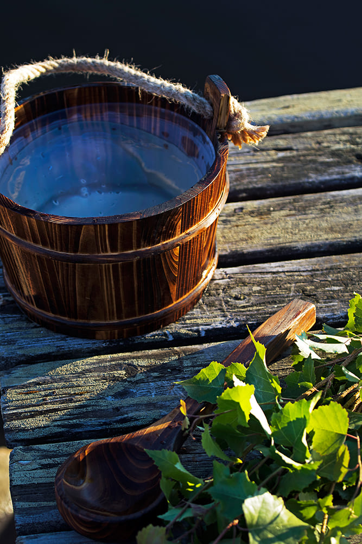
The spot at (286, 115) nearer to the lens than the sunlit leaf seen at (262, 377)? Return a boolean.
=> false
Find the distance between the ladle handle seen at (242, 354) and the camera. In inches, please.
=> Around 31.5 in.
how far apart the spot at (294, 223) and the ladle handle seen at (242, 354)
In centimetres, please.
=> Looks like 29.5 cm.
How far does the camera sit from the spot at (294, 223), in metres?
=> Close to 1.036 m.
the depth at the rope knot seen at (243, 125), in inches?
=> The camera is 33.4 in from the rope knot seen at (243, 125).
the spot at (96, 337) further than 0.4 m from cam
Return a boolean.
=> true
